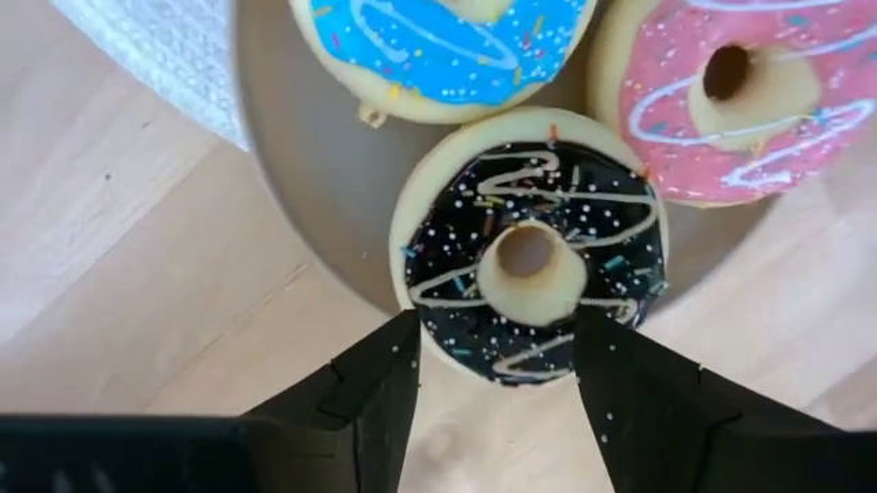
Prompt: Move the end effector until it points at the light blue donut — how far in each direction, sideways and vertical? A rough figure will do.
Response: left by 0 centimeters and up by 6 centimeters

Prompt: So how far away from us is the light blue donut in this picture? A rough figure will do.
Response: 11 centimeters

